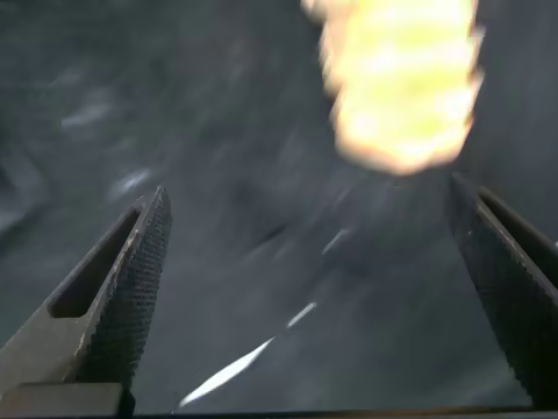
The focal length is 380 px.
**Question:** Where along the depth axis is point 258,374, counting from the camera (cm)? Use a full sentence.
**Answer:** The estimated depth of point 258,374 from the camera is 21.0 cm.

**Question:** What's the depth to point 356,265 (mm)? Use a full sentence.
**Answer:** From the lens, point 356,265 is about 198 mm away.

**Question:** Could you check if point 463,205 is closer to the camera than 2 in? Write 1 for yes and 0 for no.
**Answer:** 0

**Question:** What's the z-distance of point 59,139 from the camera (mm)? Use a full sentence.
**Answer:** Seen from the camera, point 59,139 lies at a depth of 163 mm.

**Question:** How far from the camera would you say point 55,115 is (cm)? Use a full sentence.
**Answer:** The distance from the camera to point 55,115 is 16.0 cm.

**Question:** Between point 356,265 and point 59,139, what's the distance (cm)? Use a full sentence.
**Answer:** The distance from point 356,265 to point 59,139 is 15.3 cm.

